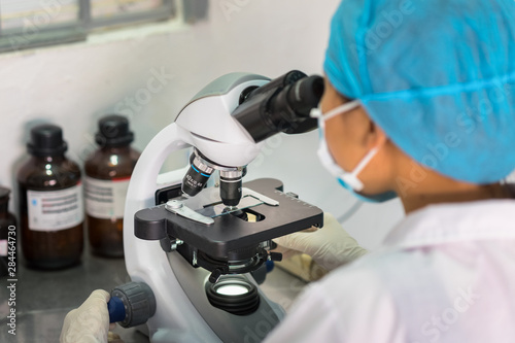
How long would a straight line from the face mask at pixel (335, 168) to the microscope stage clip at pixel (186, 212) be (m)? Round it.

0.2 metres

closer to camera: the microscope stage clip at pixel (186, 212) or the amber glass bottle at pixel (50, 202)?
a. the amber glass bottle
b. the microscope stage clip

b. the microscope stage clip

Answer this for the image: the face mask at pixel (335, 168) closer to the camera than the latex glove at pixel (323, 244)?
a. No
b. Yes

b. Yes

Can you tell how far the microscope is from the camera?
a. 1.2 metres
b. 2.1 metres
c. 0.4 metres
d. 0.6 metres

a. 1.2 metres

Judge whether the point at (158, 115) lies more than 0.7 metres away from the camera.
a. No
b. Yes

b. Yes

